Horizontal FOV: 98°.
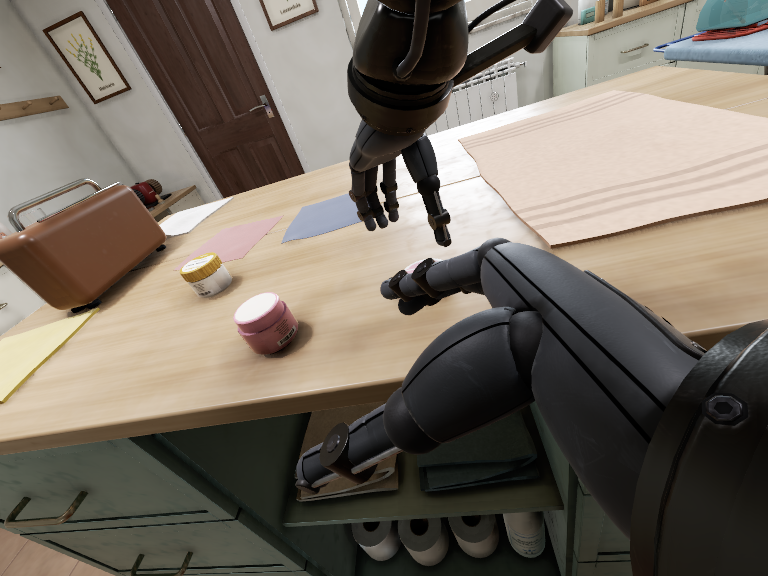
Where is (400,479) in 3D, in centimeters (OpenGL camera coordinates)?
(2.9, -33.6, -58.7)

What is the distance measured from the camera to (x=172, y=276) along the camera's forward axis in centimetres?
62.1

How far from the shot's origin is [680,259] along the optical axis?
0.286 meters

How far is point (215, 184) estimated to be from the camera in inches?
112.30

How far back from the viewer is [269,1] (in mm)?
2106

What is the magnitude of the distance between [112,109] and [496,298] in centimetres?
347.5

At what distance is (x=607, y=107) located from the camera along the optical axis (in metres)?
0.643

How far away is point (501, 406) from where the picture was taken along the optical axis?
0.077 meters

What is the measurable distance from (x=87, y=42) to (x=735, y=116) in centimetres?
341.5

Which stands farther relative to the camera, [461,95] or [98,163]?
[98,163]

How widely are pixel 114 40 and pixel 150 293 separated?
9.111ft

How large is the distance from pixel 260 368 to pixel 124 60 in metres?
3.105

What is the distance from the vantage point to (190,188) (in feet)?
8.976

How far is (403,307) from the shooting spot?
185 millimetres

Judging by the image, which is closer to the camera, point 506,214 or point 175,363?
point 175,363

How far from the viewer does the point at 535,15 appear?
0.640 ft

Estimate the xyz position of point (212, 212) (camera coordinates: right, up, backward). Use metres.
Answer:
(-0.469, 0.206, -0.914)

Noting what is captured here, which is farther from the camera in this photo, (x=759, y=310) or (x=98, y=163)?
(x=98, y=163)

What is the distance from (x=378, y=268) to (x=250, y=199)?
656mm

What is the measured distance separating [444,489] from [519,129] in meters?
0.700

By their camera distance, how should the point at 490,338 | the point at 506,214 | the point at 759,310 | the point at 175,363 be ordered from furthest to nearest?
the point at 506,214, the point at 175,363, the point at 759,310, the point at 490,338

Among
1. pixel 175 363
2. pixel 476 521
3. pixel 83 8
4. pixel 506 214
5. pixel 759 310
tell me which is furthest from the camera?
pixel 83 8

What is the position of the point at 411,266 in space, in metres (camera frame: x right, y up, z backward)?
(0.031, 0.024, -0.373)
